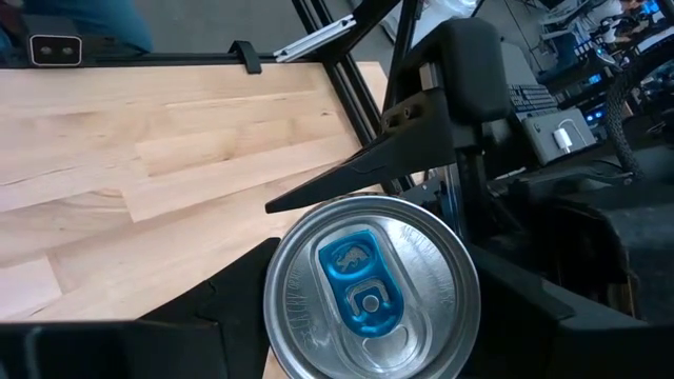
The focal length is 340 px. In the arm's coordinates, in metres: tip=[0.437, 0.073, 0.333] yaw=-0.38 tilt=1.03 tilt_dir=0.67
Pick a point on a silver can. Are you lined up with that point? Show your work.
Silver can: at (373, 288)
Where the gripper would land if lowered vertically: (133, 328)
Offset right in the image ≈ -0.016 m, ignoring height (the point only appears right of the landing spot because of the viewpoint)
Offset up in the image ≈ -0.017 m, ignoring height (the point only appears above the landing spot because of the viewpoint)
Image right, in the arm's axes = (cos(yaw), sin(yaw)) = (cos(-0.38), sin(-0.38)) = (0.929, -0.371)
Image up, in the arm's axes = (-sin(yaw), cos(yaw)) = (0.371, 0.929)
Move = offset right × image right + offset up × image up = -0.016 × (0.929, -0.371) + (-0.017) × (0.371, 0.929) = (-0.021, -0.010) m
Target = tip + move = (0.437, 0.073) + (-0.021, -0.010) = (0.416, 0.063) m
Length of the move = √((-0.021)² + (-0.010)²) = 0.023 m
Lined up (within 0.02 m)? 0.023 ≥ 0.02, so no
